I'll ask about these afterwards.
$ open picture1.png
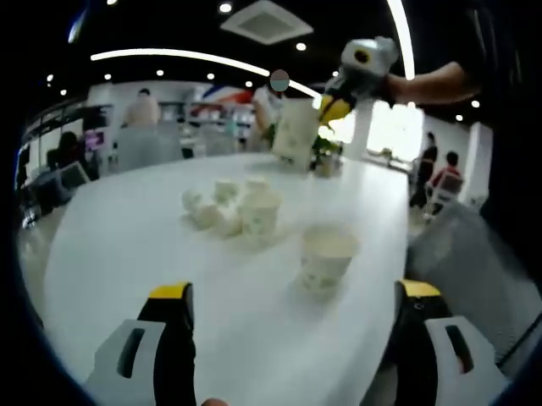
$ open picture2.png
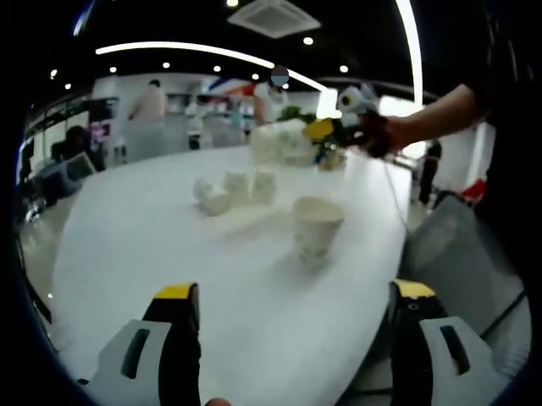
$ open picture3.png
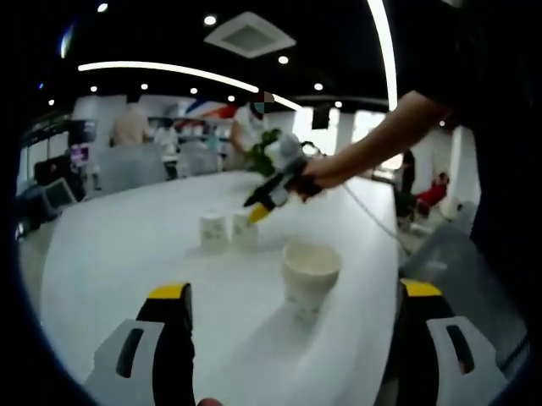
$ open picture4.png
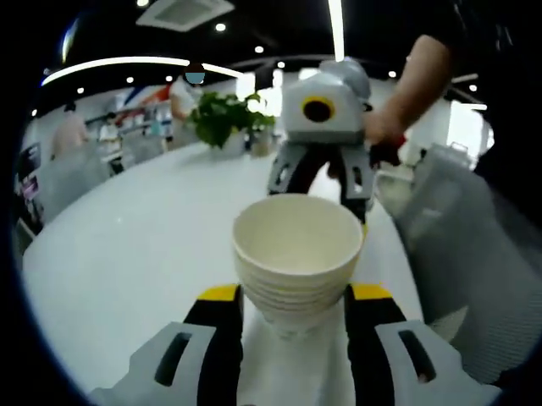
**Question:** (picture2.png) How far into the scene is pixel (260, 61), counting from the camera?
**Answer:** In camera coordinates, pixel (260, 61) has a depth of 314.0 centimetres.

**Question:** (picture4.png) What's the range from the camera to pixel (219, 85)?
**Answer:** In camera coordinates, pixel (219, 85) has a depth of 449.9 centimetres.

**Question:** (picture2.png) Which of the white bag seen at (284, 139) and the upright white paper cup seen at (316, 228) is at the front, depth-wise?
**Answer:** In the comparison between the white bag seen at (284, 139) and the upright white paper cup seen at (316, 228), the closer to the camera is the upright white paper cup.

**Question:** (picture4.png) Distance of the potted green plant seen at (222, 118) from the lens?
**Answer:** Along the camera's viewing axis, the potted green plant seen at (222, 118) is 58.2 centimetres out.

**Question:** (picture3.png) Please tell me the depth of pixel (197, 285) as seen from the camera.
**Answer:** Pixel (197, 285) lies at roughly 26.3 centimetres from the camera.

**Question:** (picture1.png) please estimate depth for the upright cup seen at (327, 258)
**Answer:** Along the camera's viewing axis, the upright cup seen at (327, 258) is 18.1 centimetres out.

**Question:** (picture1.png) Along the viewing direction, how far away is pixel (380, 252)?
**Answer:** The estimated depth of pixel (380, 252) from the camera is 33.1 centimetres.

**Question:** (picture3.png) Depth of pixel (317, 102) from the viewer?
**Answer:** Measured from the camera, pixel (317, 102) is 495.7 centimetres away.

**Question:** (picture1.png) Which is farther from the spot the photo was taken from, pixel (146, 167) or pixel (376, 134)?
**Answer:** Between pixel (146, 167) and pixel (376, 134), the one lying at greater depth is pixel (376, 134).

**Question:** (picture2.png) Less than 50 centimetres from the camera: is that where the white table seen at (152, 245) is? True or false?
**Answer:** True.

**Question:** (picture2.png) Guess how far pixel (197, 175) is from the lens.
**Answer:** Pixel (197, 175) has a depth from the camera of 59.9 centimetres.

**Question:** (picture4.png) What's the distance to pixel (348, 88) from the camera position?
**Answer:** The distance between the lens and pixel (348, 88) is 11.5 centimetres.

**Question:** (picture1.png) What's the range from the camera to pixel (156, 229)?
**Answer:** From the lens, pixel (156, 229) is about 30.5 centimetres away.

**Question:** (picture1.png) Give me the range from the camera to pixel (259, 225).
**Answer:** The scene depth at pixel (259, 225) is 29.2 centimetres.

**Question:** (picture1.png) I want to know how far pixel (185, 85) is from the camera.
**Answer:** Pixel (185, 85) sits 348.4 centimetres from the camera.

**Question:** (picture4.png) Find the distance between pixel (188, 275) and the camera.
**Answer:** Pixel (188, 275) has a depth from the camera of 19.2 centimetres.

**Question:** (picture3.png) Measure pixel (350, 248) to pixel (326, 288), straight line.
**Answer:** The Euclidean distance from pixel (350, 248) to pixel (326, 288) measures 28.5 centimetres.

